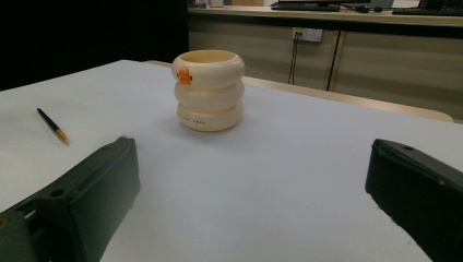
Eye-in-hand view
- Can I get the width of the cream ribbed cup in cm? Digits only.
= 9.6
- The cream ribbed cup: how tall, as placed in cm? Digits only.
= 9.8
